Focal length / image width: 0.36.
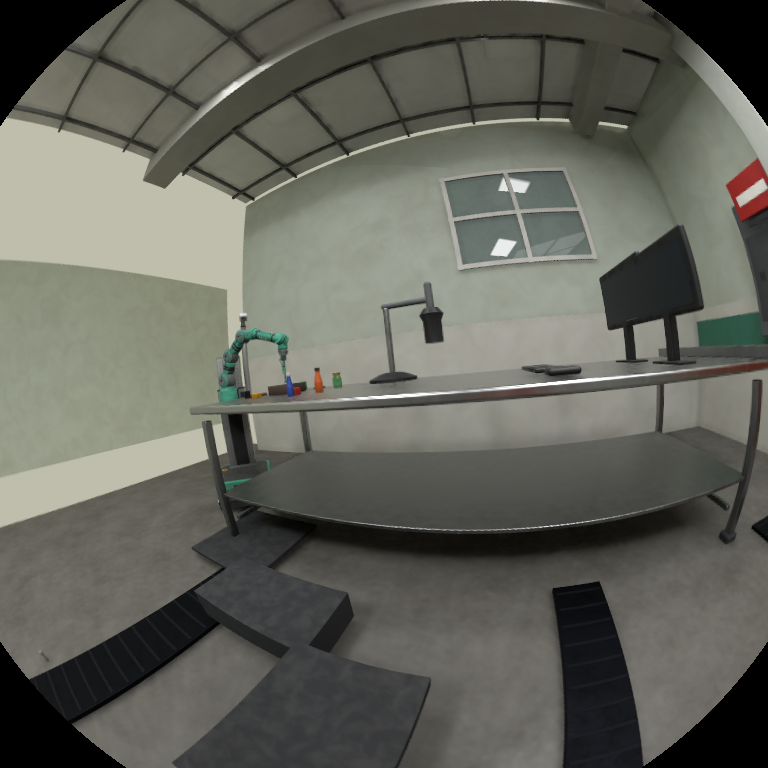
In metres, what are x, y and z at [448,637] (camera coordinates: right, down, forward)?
(0.235, 0.924, 0.698)

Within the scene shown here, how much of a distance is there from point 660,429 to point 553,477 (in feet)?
3.785

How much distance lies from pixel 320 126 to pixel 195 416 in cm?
693.2

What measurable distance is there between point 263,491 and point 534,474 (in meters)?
1.503

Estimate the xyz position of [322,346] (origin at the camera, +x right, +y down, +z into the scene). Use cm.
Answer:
(-74.0, -45.1, 327.7)

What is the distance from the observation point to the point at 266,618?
2.150 feet

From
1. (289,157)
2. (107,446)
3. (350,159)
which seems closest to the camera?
(289,157)

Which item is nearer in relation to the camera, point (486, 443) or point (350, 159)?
point (486, 443)

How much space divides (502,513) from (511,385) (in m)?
0.560

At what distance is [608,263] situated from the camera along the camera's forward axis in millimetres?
2065

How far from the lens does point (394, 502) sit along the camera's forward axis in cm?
122.3

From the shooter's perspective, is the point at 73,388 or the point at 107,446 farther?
the point at 107,446

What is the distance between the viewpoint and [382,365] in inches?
119.51

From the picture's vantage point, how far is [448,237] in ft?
8.686

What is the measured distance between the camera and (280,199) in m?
3.359

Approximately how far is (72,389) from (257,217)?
503.0cm

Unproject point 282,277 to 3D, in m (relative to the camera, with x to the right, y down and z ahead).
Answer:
(-1.373, -1.441, 3.413)

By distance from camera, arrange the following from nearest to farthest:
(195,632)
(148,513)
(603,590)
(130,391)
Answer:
(195,632), (603,590), (148,513), (130,391)

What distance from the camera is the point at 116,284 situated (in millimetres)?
3927

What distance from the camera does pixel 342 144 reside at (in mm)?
2628

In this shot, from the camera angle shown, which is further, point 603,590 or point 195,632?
point 603,590

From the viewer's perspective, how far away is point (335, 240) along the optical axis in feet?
10.170

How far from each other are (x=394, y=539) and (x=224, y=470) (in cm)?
160.8
